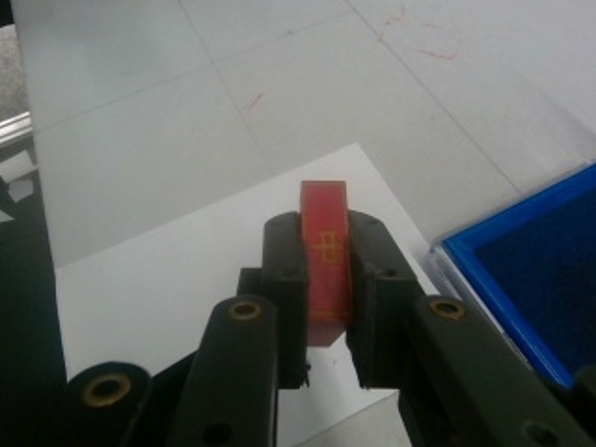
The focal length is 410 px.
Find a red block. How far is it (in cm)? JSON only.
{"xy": [325, 202], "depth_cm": 9.8}
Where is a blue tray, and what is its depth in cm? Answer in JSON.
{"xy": [568, 261], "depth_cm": 14.2}
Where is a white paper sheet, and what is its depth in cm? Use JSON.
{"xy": [140, 293], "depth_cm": 17.0}
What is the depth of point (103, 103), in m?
0.226
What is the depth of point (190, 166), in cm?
19.9
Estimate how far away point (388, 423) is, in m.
0.138
